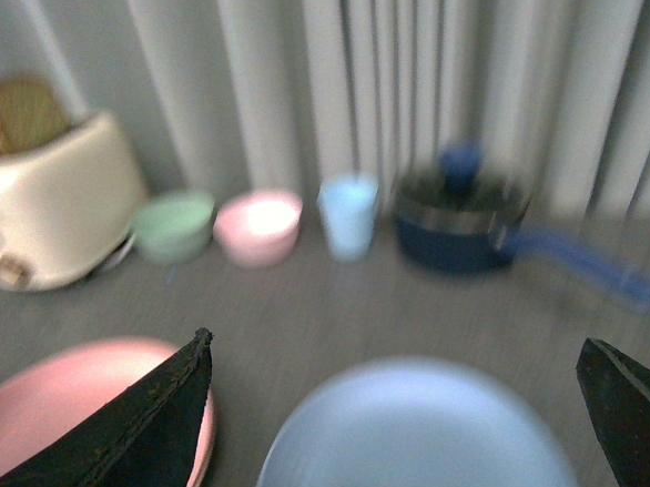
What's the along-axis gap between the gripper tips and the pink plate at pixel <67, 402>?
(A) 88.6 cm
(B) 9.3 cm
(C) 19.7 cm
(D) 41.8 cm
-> C
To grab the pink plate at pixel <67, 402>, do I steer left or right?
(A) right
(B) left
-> B
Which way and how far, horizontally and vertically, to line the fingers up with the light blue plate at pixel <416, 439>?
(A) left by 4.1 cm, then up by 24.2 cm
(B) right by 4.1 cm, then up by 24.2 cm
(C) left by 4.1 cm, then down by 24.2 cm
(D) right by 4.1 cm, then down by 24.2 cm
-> D
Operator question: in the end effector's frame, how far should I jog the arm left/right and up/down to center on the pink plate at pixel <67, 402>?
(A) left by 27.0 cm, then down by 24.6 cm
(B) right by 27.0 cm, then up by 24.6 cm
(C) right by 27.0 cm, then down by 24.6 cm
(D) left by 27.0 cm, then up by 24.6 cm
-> A
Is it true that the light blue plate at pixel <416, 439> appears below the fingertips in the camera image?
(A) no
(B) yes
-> B
